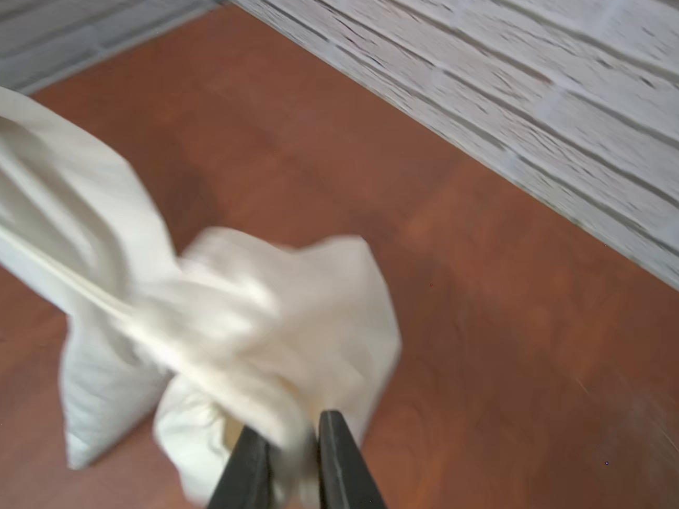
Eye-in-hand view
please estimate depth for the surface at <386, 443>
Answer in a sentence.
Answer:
The camera is 0.314m from the surface at <386, 443>.
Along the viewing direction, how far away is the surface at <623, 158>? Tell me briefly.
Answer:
Depth: 0.413m.
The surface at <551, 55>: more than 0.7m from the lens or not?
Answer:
No.
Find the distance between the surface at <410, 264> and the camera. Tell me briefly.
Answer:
0.402m or so.
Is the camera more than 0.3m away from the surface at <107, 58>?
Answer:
Yes.
